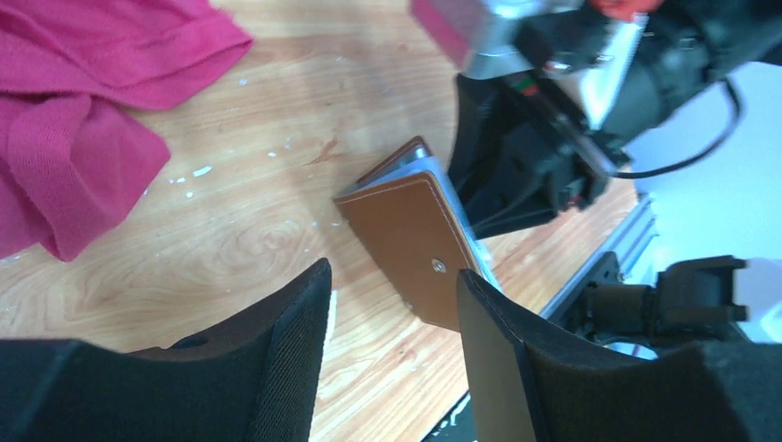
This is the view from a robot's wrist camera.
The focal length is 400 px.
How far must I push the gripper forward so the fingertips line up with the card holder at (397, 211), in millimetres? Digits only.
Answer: 57
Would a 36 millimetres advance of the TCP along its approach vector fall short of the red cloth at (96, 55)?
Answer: yes
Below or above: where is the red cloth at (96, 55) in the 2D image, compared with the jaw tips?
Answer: above
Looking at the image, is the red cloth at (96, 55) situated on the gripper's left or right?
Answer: left
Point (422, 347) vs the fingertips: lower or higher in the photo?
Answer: lower
